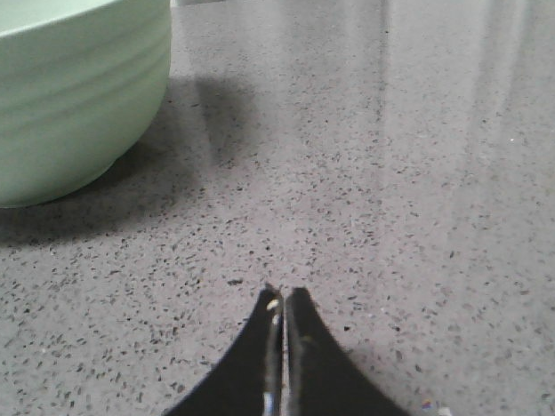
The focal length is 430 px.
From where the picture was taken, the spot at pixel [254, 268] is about 187 millimetres away.
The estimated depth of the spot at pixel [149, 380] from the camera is 152 millimetres.
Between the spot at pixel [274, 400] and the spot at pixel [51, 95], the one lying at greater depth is the spot at pixel [51, 95].
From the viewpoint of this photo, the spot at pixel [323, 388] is 68 millimetres away.
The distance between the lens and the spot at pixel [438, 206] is 207 millimetres.
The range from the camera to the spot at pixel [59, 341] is 168 millimetres.
